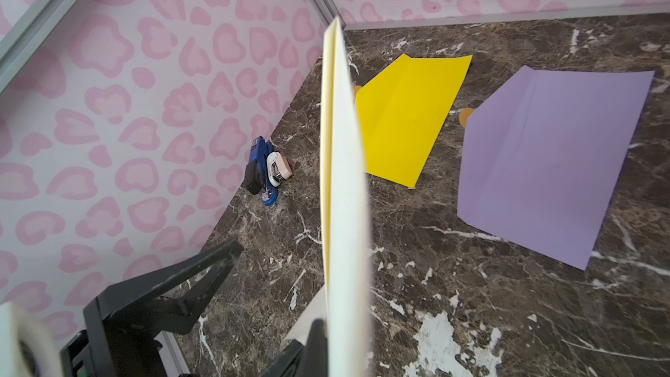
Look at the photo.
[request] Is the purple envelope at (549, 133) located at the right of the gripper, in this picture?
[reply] Yes
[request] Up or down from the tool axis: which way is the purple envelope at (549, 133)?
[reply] Down
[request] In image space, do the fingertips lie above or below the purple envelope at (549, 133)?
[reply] Below
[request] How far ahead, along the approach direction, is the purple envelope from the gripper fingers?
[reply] 268 mm
